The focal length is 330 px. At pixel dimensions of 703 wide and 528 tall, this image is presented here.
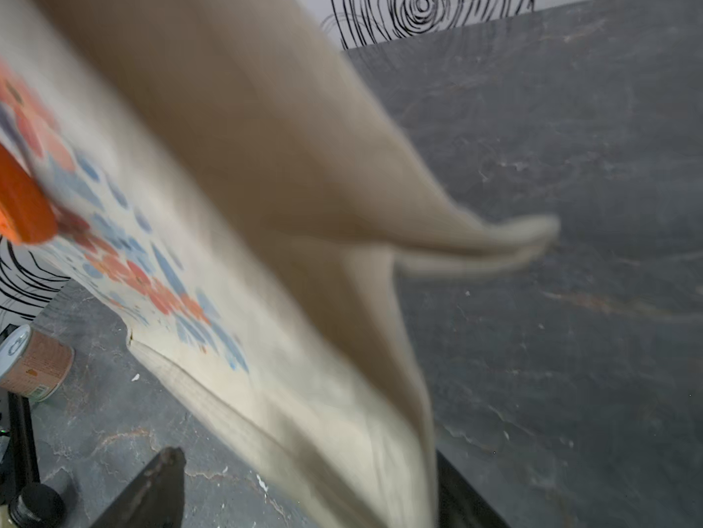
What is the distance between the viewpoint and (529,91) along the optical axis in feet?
1.152

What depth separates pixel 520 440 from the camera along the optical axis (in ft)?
0.640

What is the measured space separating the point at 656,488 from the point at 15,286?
847 millimetres

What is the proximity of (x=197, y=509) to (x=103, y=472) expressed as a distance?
0.422 feet

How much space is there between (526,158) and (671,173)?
0.085 meters

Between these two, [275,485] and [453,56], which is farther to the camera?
[453,56]

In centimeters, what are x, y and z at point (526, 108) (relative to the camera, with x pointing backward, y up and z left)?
(-34.0, 13.3, -15.7)

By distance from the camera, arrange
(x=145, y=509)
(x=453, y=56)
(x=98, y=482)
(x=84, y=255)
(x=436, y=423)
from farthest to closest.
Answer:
(x=453, y=56) → (x=98, y=482) → (x=436, y=423) → (x=84, y=255) → (x=145, y=509)

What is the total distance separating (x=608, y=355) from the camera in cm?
20.6

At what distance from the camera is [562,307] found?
228mm

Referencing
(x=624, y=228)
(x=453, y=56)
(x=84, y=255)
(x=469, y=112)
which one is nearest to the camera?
(x=84, y=255)

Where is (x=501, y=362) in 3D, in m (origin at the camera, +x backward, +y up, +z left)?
(-0.221, -0.057, -0.090)

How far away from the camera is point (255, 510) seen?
21.6 centimetres

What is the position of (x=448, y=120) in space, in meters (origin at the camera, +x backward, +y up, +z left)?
(-0.374, 0.140, -0.098)

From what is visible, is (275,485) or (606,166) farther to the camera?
(606,166)

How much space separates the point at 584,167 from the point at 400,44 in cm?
34.5

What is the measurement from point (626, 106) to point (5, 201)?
39.9cm

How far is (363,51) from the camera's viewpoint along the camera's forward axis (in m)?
0.555

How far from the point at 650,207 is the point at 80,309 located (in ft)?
2.172

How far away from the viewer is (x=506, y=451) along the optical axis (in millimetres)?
194

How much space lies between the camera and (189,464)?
0.252 m

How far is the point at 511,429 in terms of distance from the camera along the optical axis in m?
0.200

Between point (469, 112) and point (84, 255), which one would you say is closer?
point (84, 255)
